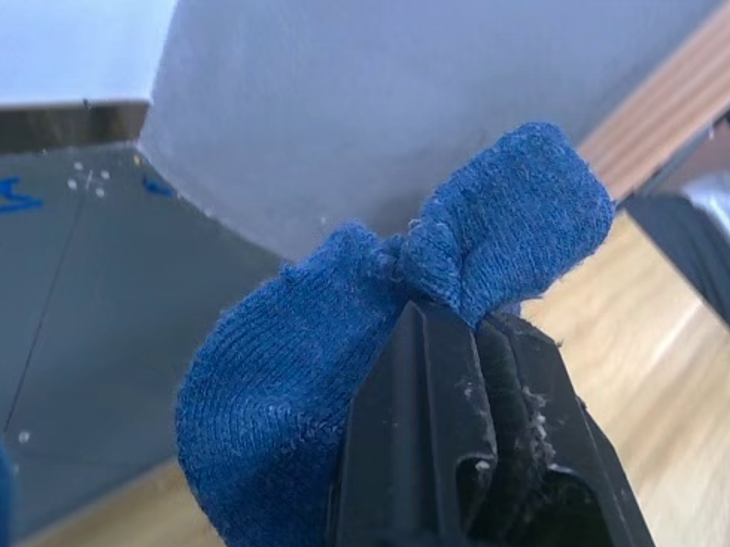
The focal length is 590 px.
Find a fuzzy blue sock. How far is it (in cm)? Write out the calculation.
Pixel: (273, 382)
Endpoints: (221, 536), (526, 126)
Span in pixels = √((526 - 221)² + (536 - 126)²) = 511 px
Actual span ≈ 9.1 cm
Depth = focal length × actual span / span in pixels = 590 × 9.1 / 511 = 10.5 cm
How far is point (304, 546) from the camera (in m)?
0.092
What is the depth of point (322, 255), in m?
0.113
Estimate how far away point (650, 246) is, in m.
0.496
